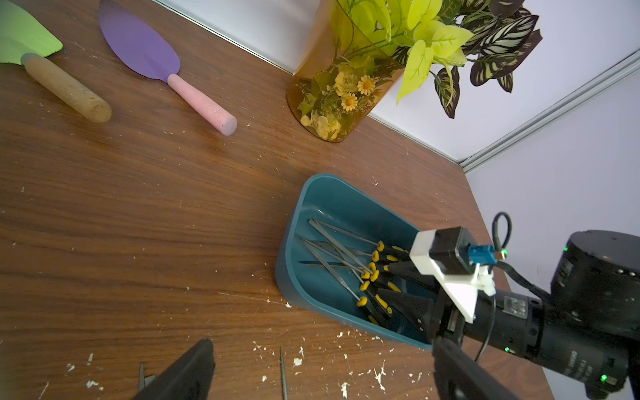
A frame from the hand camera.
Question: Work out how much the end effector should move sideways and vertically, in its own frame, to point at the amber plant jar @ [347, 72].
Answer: 4.1 centimeters right and 11.6 centimeters up

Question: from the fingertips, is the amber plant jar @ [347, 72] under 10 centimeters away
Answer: No

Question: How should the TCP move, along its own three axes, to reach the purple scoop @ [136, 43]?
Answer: 24.1 centimeters left, 14.5 centimeters up and 29.8 centimeters forward

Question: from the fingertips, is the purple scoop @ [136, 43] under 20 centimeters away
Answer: No

